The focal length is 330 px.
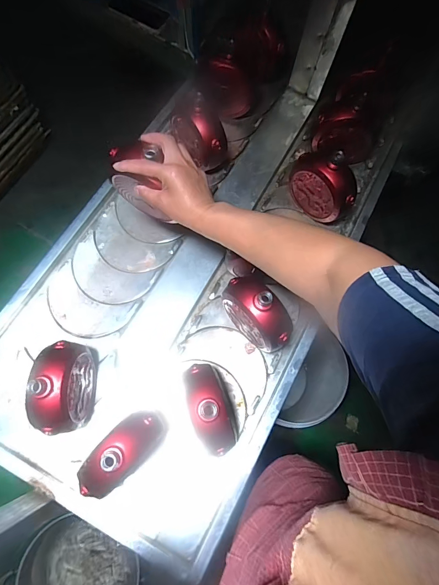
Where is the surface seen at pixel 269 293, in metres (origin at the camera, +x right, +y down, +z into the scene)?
(0.076, 0.002, 0.513)

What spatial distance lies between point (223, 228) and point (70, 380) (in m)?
0.323

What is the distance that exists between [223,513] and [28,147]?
1509mm

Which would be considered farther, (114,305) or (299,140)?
(299,140)

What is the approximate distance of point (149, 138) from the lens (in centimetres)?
46.5

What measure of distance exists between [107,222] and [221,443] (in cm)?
49.1

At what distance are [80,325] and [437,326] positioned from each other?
59.5 centimetres

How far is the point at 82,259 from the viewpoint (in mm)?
677

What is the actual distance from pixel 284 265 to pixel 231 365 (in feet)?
1.064

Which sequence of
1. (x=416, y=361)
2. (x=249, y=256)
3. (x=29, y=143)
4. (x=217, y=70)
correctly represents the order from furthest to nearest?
(x=29, y=143) → (x=217, y=70) → (x=249, y=256) → (x=416, y=361)

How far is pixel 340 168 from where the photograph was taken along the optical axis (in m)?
0.615

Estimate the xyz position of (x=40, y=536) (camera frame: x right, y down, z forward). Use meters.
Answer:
(-0.541, 0.734, 1.003)

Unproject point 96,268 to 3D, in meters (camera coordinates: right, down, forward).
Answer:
(-0.250, -0.049, 0.677)

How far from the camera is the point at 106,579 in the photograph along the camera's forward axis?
1.008 meters

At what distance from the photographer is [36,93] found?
4.263ft

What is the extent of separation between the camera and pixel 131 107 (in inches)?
58.06

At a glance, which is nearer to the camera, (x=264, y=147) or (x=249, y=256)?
(x=249, y=256)

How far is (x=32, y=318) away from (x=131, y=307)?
18.6 cm

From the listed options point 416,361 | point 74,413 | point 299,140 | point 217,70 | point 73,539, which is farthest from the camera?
point 73,539

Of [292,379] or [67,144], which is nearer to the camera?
[292,379]

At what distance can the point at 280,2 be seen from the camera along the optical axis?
29.31 inches

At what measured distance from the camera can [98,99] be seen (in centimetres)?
141.7

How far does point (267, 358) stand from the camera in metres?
0.632
